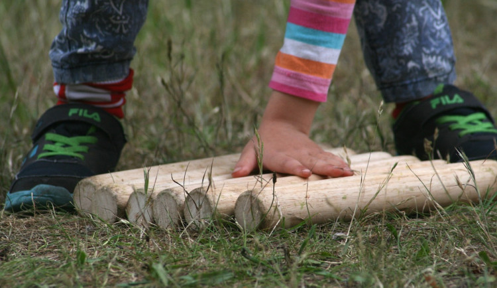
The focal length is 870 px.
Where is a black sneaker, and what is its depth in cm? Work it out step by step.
Pixel: (65, 155)
Edges: (6, 210), (109, 114)
Size in the image = sqrt((109 - 6)^2 + (210 - 114)^2) = 141 px
Physical size ≈ 14.1 cm
Distance from the camera = focal length * physical size / size in the image = 870 * 14.1 / 141 = 87.0 cm
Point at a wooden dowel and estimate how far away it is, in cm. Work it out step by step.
Pixel: (155, 178)
Edges: (73, 200), (354, 152)
Size in the image = sqrt((354 - 73)^2 + (200 - 152)^2) = 285 px
Physical size ≈ 26.6 cm
Distance from the camera = focal length * physical size / size in the image = 870 * 26.6 / 285 = 81.2 cm
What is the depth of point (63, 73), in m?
0.887
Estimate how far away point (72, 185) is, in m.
0.822
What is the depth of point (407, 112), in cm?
94.2
